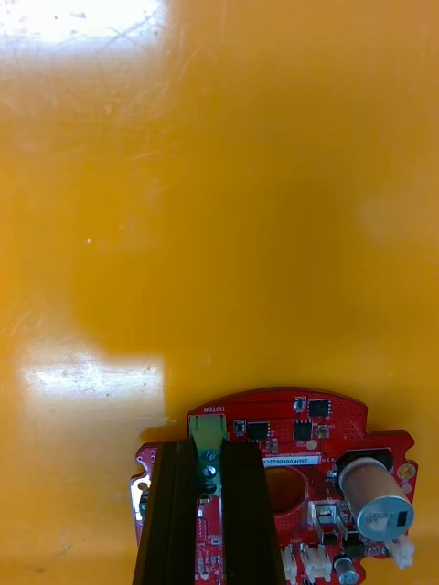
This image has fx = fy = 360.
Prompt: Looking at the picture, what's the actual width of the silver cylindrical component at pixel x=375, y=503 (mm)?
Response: Roughly 15mm.

